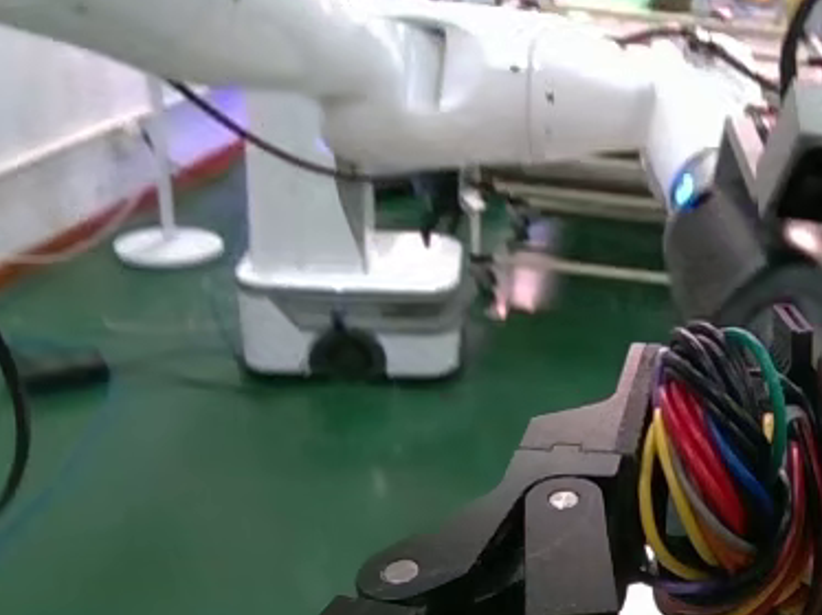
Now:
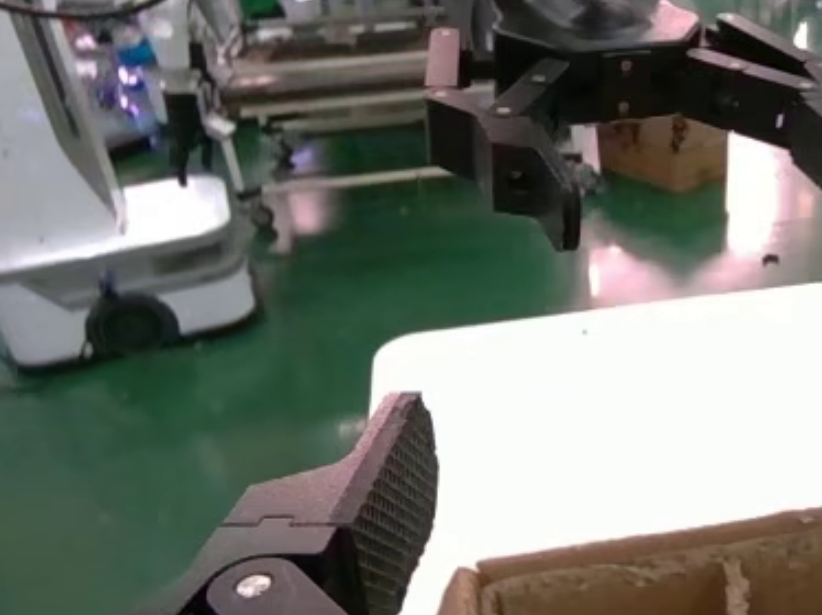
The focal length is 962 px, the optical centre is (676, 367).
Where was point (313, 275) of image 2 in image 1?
[516, 348]
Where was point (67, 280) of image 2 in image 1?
[307, 304]
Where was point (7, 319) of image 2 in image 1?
[249, 325]
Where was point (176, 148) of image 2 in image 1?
[431, 206]
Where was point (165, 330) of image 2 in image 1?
[374, 368]
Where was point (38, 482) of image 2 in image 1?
[231, 478]
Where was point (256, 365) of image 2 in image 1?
[442, 419]
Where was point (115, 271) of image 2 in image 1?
[348, 307]
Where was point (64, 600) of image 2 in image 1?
[218, 597]
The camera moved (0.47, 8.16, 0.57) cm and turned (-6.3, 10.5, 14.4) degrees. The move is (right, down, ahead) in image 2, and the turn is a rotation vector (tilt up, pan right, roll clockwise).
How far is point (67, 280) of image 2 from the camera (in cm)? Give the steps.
Match in image 1: (307, 304)
Lens distortion: small
Corrected for the turn = (307, 304) rotated by (6.3, -10.5, -14.4) degrees = (66, 314)
Disparity in y = 314 - 280 = 34 px
Pixels from centre = 314 - 367 = -53 px
Depth = (focal length × move down - pixels from centre × move ahead) / disparity = (962 × 8.16 - (-53) × 0.57) / 34 = (7849.92 - (-30.21)) / 34 = 7880.13 / 34 = 231.8 cm
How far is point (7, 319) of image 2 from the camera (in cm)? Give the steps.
Match in image 1: (249, 325)
Lens distortion: small
Corrected for the turn = (249, 325) rotated by (6.3, -10.5, -14.4) degrees = (5, 353)
Disparity in y = 353 - 319 = 34 px
Pixels from centre = 353 - 367 = -14 px
Depth = (focal length × move down - pixels from centre × move ahead) / disparity = (962 × 8.16 - (-14) × 0.57) / 34 = (7849.92 - (-7.98)) / 34 = 7857.9 / 34 = 231.1 cm
